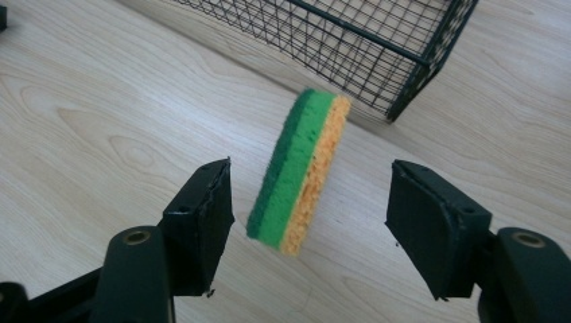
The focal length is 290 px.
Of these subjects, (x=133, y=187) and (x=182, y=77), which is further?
(x=182, y=77)

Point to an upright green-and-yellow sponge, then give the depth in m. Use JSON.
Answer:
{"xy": [300, 172], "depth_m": 0.125}

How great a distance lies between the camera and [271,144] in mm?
235

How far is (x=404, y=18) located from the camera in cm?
26.1

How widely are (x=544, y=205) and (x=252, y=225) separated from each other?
0.223 meters

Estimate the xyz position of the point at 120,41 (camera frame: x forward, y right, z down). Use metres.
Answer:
(0.266, -0.150, -0.110)

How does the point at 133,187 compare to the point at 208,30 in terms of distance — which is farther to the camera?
the point at 208,30

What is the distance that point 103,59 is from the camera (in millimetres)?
261

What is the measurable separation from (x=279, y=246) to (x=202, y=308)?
11.7 centimetres

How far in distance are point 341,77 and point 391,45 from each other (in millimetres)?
86

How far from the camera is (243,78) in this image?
0.825ft

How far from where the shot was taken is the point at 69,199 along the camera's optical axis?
0.228 metres

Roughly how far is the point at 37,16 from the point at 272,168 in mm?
306

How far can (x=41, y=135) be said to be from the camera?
0.243 m

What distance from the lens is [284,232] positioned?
0.413ft

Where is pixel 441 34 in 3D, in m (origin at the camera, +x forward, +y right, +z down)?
(0.237, 0.127, -0.104)

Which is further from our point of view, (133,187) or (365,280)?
(133,187)

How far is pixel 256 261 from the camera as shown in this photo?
213mm
